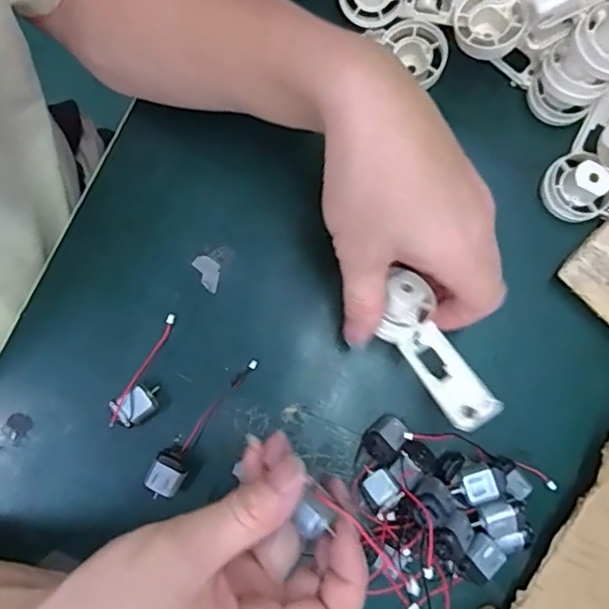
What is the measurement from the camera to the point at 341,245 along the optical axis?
0.929 ft

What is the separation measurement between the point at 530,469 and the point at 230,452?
173mm

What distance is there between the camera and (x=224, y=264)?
1.180ft

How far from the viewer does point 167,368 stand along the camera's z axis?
351 millimetres

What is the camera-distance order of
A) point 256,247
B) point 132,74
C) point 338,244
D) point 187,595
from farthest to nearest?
point 256,247
point 132,74
point 338,244
point 187,595

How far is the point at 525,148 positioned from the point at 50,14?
0.970 ft

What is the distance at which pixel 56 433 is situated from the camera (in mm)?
351

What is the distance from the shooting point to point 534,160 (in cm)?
37.8

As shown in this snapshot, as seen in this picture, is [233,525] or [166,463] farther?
[166,463]

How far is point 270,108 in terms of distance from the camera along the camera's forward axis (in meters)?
0.288

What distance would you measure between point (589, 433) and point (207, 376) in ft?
0.727

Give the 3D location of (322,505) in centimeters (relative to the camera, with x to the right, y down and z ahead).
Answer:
(0.8, 8.5, 25.1)

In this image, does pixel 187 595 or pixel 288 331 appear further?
pixel 288 331

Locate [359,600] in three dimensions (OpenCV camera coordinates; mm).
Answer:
(22, 119, 238)

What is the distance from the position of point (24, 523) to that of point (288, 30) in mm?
302

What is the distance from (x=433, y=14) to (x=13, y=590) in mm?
380

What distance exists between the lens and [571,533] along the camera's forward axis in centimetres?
31.8

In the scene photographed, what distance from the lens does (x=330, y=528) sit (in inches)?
9.85

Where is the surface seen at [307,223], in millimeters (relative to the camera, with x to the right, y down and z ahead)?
(2, -50, 364)

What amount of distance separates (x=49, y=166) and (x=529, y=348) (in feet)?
1.043

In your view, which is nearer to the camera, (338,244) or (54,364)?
(338,244)

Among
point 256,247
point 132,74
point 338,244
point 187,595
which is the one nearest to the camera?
point 187,595

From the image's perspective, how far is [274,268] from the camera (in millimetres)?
362
